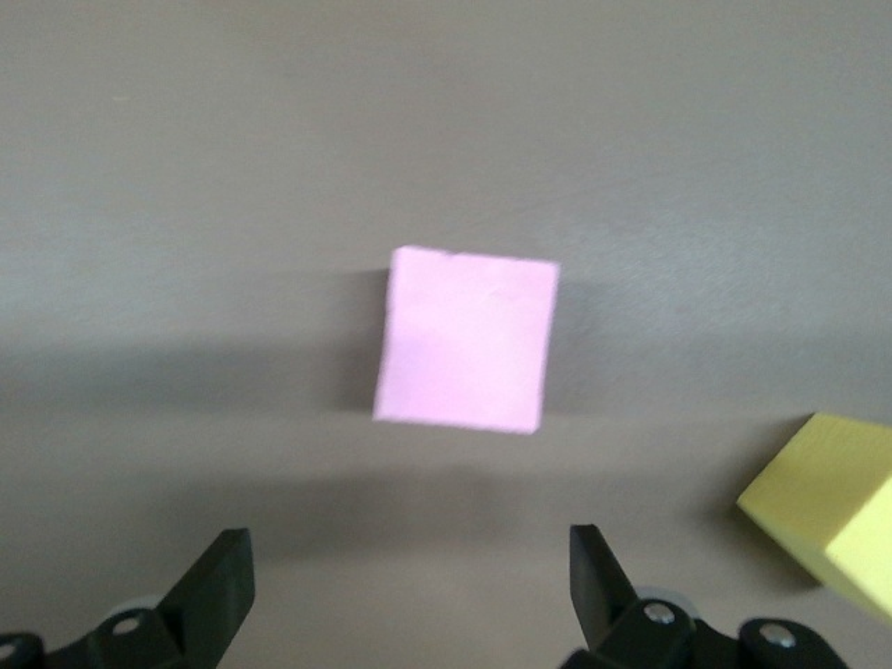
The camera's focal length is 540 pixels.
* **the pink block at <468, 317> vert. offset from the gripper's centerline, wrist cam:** up: 2.5 in
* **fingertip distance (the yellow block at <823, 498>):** 6.8 in
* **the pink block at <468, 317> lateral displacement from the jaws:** right: 0.7 in
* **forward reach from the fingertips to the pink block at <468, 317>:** 1.7 in
